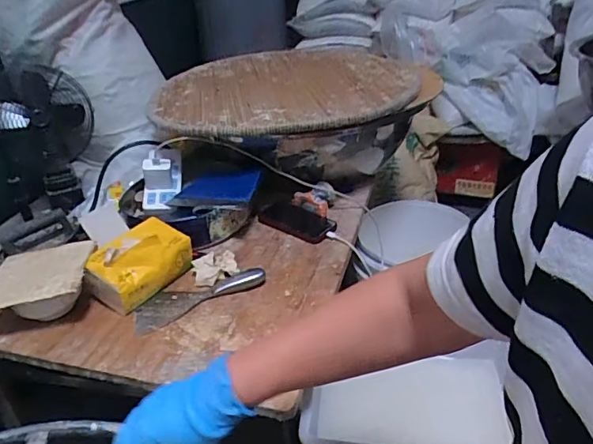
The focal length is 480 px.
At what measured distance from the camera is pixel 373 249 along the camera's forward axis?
110.2cm

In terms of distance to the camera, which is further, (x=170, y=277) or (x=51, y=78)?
(x=51, y=78)

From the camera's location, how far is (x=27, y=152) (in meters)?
1.043

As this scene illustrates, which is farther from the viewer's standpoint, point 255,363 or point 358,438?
point 358,438

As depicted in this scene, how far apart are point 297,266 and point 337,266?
7.1 centimetres

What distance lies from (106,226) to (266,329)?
1.218 feet

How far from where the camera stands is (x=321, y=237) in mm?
914

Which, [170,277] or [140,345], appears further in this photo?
[170,277]

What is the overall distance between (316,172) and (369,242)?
212 mm

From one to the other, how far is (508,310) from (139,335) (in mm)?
569

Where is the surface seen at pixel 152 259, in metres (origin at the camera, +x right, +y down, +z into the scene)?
(-0.235, 0.061, 0.779)

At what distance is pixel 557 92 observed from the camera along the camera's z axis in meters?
1.691

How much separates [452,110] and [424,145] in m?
0.152

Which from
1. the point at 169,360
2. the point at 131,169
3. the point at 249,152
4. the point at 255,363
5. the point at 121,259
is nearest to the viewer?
the point at 255,363

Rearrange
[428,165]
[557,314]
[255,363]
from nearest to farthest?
[557,314] → [255,363] → [428,165]

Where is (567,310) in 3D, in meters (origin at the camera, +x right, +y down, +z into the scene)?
(0.141, 0.046, 0.248)

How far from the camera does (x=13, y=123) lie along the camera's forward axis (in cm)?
100.7

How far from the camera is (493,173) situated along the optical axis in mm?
1875

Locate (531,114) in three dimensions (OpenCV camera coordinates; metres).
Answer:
(0.816, -0.372, 1.649)

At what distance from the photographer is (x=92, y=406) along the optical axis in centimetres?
104.1

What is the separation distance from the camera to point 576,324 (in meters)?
0.243

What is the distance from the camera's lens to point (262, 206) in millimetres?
1018

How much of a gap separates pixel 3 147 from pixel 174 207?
16.01 inches
